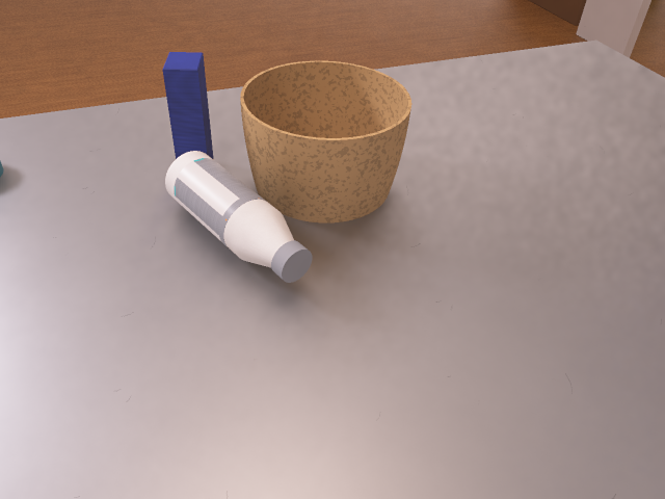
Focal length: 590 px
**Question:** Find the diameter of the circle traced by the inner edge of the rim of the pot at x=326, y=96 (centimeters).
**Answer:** 14.5

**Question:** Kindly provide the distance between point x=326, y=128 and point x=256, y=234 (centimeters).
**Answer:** 20.9

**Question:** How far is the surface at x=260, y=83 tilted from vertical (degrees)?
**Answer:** 2

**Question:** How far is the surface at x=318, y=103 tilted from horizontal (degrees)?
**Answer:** 84

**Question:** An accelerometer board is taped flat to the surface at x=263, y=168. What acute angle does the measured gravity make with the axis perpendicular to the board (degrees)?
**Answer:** 83

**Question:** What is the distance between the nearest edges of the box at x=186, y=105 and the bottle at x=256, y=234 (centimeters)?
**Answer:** 1.5

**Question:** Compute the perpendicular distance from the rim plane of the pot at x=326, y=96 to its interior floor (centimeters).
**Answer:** 8.8

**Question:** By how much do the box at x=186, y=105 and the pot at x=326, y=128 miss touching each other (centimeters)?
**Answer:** 3.4

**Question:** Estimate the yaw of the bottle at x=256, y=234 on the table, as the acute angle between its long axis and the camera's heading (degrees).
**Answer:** 44

